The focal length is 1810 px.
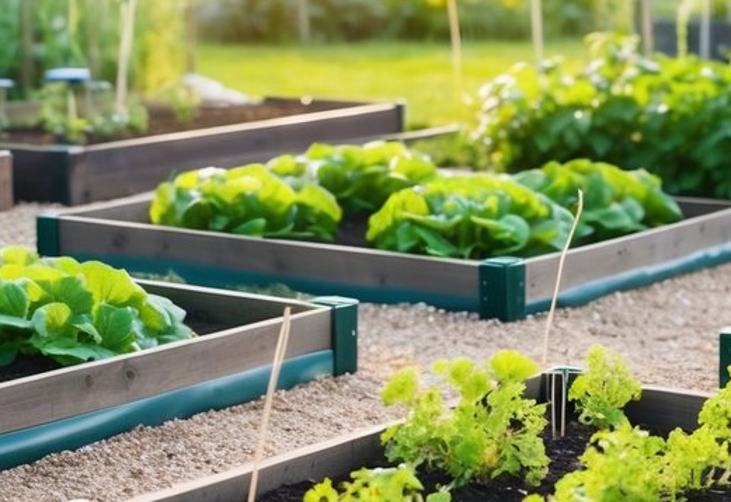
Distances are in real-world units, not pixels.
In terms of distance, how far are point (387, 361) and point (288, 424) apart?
86cm

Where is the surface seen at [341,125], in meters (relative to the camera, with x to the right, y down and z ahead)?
(-0.14, -0.75, 10.87)

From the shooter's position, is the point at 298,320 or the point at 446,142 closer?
the point at 298,320

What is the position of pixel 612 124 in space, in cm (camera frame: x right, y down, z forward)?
(120, -62, 895)

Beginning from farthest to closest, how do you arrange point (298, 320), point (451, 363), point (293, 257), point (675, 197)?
1. point (675, 197)
2. point (293, 257)
3. point (298, 320)
4. point (451, 363)

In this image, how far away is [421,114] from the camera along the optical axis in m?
12.7

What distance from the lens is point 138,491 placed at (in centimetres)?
478

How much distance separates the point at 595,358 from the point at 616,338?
6.83ft

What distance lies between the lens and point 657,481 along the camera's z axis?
13.1 feet

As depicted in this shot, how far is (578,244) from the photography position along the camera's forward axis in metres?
7.41

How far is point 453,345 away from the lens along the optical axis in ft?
21.1

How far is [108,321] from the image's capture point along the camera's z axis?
541 cm

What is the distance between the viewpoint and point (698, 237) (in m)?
7.79

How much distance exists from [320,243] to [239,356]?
1795 mm

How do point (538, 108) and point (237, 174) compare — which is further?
point (538, 108)

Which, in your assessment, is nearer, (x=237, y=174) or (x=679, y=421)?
(x=679, y=421)

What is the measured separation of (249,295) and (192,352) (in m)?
0.70

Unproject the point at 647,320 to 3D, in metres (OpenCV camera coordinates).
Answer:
(1.06, 0.26, 6.90)

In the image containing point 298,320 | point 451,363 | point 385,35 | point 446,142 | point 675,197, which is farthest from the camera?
point 385,35

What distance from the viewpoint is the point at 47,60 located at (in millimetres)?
12445

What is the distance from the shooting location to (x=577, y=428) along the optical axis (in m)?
4.84

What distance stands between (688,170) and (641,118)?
341 millimetres

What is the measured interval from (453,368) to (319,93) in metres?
10.2
